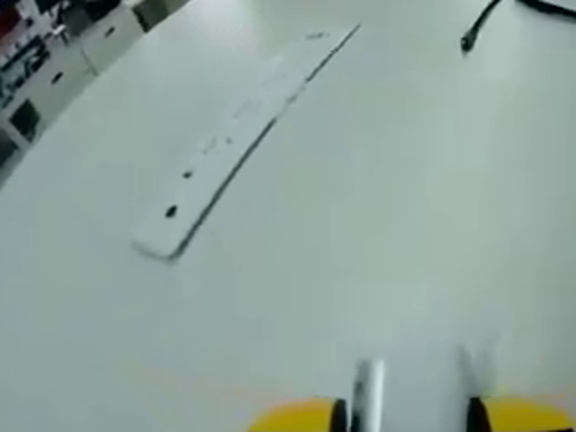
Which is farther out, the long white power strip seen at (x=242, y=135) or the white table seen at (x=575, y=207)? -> The long white power strip is deeper.
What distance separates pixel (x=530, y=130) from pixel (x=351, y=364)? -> Around 16.2 cm.
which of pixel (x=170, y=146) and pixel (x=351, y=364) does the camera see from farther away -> Pixel (x=170, y=146) lies farther out.
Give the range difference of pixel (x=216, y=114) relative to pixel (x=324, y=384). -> 18.3 cm, approximately.
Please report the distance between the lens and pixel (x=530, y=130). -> Somewhere near 18.1 cm.
